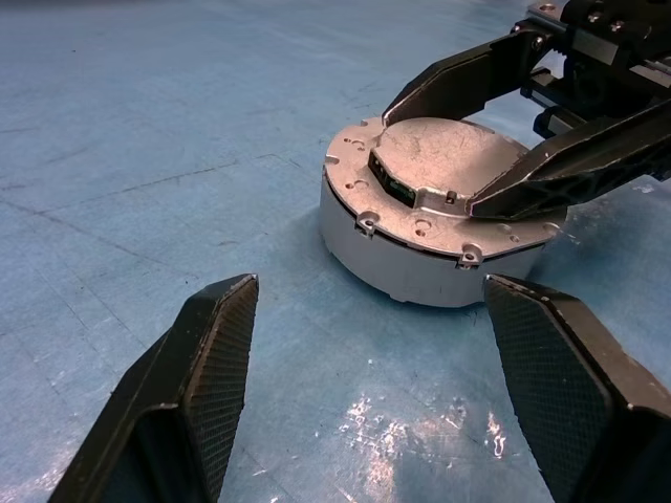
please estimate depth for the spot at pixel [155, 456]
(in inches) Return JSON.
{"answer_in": 2.4}
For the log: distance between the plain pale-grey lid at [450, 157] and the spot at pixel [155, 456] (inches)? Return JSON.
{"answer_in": 5.3}
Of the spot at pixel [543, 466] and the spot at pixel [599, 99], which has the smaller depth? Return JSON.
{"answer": "spot at pixel [543, 466]"}
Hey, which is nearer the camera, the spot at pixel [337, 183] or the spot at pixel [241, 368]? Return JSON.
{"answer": "spot at pixel [241, 368]"}
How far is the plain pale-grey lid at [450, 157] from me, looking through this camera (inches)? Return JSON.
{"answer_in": 6.1}
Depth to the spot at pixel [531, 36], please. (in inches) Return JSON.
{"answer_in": 6.7}
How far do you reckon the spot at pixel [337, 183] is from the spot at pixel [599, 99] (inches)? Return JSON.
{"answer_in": 4.3}
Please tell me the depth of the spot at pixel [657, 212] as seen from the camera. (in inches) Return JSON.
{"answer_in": 9.3}
